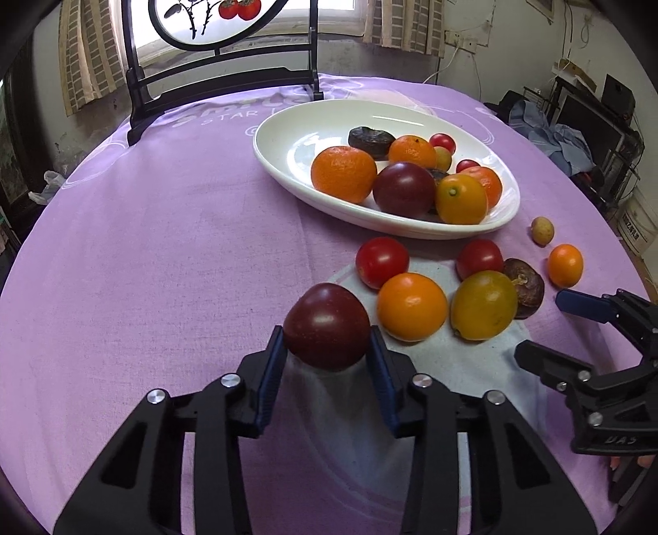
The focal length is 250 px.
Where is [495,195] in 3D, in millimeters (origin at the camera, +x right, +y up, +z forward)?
(137, 61, 164)

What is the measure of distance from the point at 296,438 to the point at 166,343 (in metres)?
0.088

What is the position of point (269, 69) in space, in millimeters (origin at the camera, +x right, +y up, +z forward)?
(-100, 361, 340)

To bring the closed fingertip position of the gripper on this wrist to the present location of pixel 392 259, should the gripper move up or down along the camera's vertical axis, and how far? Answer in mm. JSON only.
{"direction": "up", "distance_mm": 41}

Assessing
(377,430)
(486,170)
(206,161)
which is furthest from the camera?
(206,161)

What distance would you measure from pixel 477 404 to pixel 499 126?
21.02 inches

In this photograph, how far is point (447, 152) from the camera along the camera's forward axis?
20.8 centimetres

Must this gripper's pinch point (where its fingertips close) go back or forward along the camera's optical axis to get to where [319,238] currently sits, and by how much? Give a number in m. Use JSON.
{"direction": "forward", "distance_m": 0.037}

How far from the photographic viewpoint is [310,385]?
0.113m

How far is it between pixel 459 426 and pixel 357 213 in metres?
0.111

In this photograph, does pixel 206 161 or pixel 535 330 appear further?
pixel 206 161

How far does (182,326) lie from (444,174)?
0.689 feet

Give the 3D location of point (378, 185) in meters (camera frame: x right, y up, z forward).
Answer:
(0.033, 0.053, 0.148)

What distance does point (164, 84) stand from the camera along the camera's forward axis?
0.689 metres

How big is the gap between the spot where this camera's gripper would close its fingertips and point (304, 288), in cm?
3.1

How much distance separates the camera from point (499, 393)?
6.3 centimetres

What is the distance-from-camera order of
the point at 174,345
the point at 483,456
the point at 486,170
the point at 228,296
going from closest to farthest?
the point at 483,456 → the point at 174,345 → the point at 228,296 → the point at 486,170

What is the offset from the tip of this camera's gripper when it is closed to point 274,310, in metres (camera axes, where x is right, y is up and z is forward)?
(-0.028, 0.013, 0.006)

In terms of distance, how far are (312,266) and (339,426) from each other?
0.093m

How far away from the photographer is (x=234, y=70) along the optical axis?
0.740 metres

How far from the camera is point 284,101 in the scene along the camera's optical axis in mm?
354

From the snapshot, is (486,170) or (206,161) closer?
(486,170)

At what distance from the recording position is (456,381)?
113mm

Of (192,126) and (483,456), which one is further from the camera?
(192,126)

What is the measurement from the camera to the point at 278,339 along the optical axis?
0.106 meters

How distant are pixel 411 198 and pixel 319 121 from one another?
0.607ft

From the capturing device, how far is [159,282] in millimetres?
143
